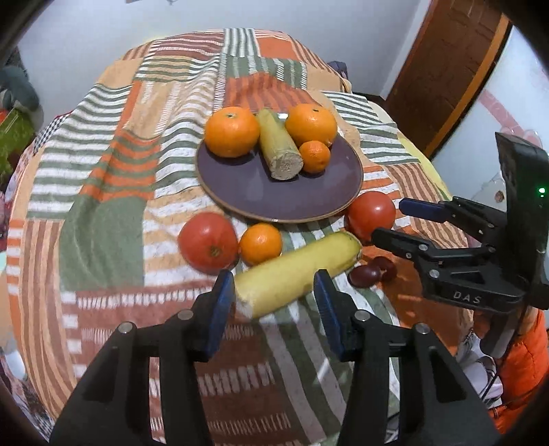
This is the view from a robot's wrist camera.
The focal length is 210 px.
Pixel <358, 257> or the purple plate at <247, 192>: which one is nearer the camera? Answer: Pixel <358, 257>.
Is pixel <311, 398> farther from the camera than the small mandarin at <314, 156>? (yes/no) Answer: No.
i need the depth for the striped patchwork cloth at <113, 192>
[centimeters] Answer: 18.1 centimeters.
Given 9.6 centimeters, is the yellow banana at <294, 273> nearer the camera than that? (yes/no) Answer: No.
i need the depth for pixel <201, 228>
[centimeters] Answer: 13.9 centimeters.
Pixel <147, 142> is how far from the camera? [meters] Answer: 0.236 meters.
